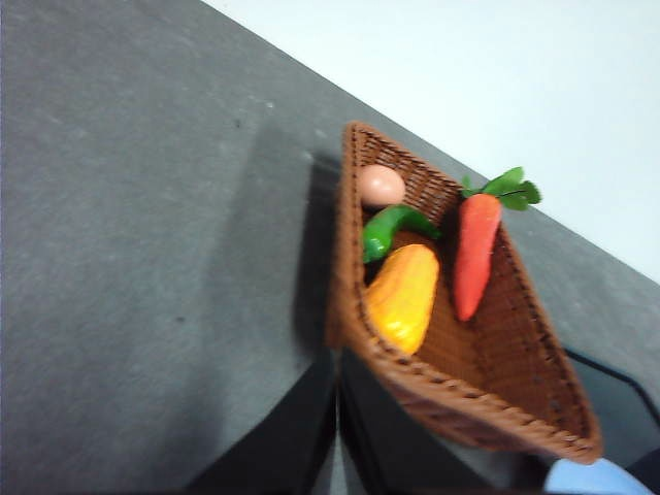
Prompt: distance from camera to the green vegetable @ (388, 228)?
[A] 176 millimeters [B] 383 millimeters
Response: B

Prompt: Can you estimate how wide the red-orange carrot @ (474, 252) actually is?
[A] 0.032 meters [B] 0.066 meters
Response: A

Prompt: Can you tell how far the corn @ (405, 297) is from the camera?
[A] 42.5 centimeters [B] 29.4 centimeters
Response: B

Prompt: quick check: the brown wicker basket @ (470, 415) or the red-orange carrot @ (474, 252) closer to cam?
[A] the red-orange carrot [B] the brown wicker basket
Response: B

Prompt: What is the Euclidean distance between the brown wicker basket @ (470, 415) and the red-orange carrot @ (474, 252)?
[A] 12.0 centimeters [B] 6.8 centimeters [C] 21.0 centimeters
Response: C

